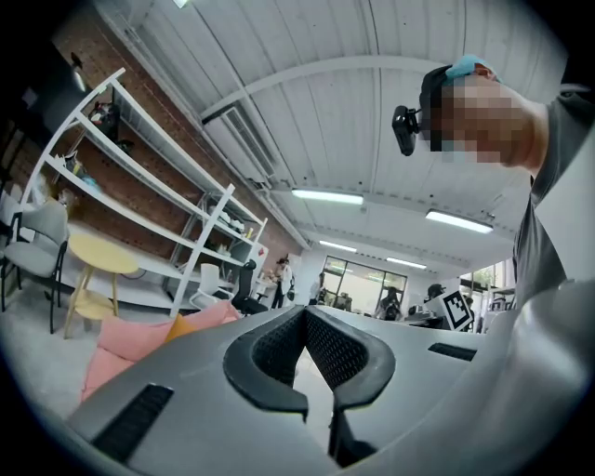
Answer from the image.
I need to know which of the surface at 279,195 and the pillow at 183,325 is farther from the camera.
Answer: The surface at 279,195
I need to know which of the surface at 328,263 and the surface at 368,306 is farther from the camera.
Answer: The surface at 328,263
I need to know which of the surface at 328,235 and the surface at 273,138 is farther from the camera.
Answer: The surface at 328,235
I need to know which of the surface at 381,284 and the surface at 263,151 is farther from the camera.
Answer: The surface at 381,284
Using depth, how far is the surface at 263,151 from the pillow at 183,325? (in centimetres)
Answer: 240 cm
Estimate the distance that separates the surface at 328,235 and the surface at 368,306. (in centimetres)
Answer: 329 cm
